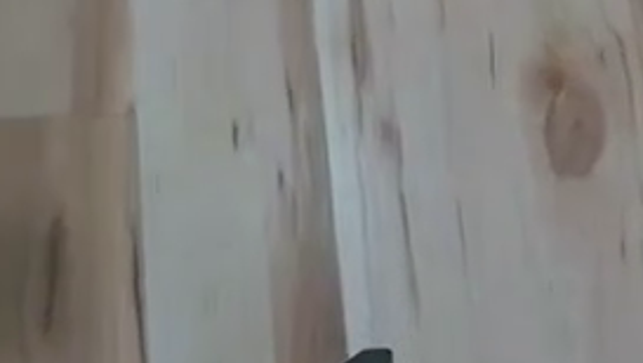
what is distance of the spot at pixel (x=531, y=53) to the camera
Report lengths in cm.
20.2 centimeters
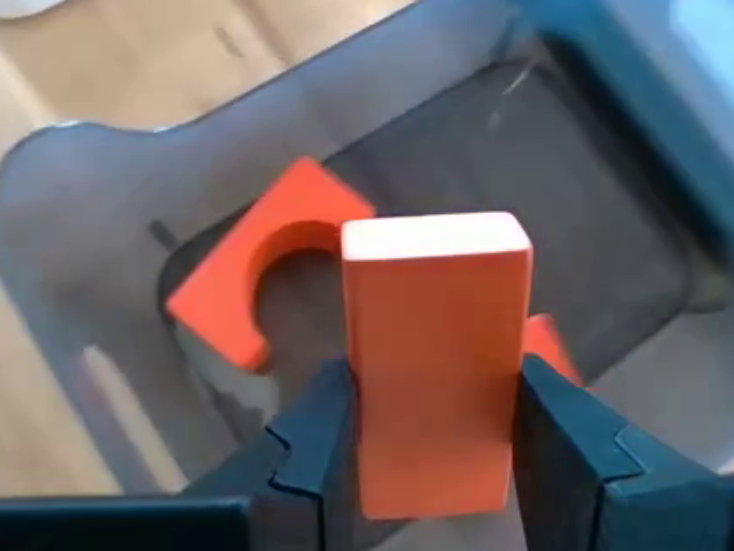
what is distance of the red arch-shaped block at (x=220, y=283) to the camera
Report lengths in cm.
16.1 centimeters
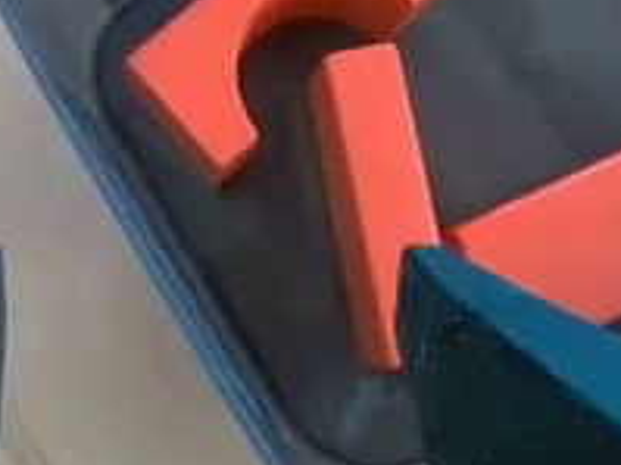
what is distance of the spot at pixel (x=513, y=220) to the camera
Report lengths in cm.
21.5 centimeters
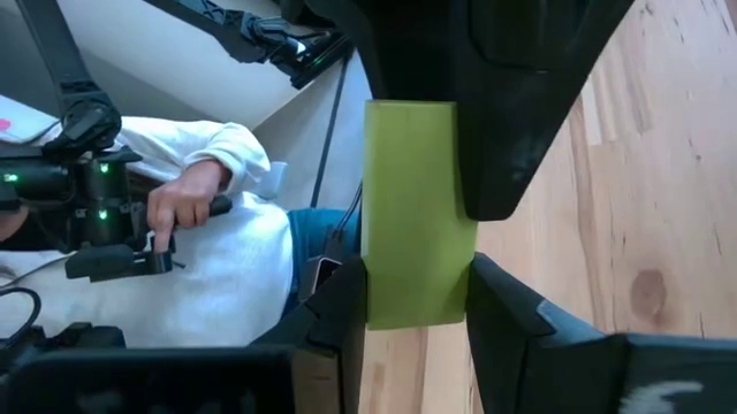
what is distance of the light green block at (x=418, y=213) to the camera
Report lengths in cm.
9.2 centimeters
